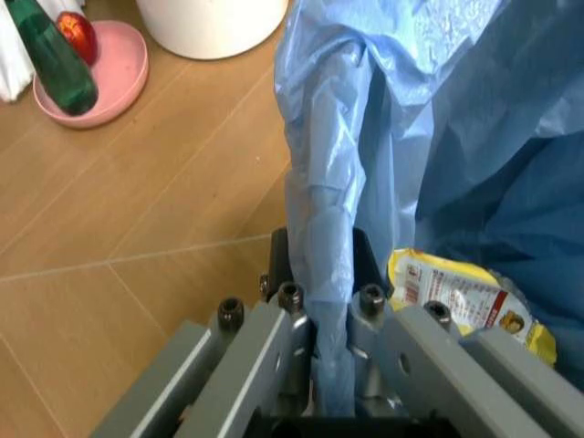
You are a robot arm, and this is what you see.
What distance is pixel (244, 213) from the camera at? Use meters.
Approximately 0.491 m.

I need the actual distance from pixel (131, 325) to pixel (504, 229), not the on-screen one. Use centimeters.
Approximately 44.9 cm.

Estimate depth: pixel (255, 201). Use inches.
Approximately 19.7 in.

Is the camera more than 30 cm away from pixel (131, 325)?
Yes.

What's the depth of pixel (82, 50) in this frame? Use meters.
Approximately 0.559 m.

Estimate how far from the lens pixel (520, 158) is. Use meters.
Approximately 0.180 m.

